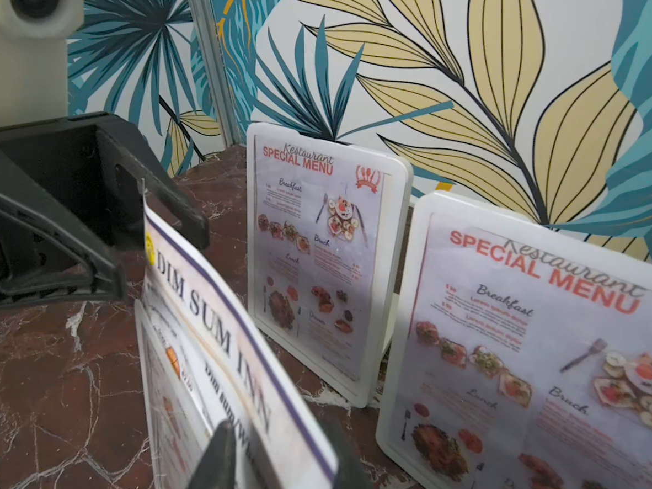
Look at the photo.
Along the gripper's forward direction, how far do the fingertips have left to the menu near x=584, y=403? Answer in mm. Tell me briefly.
The menu near x=584, y=403: 69 mm.
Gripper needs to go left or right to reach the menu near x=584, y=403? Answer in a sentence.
It's right for the menu near x=584, y=403.
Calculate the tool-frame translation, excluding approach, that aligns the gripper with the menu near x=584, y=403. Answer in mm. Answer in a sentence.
It's 155 mm right and 71 mm down in the gripper's frame.
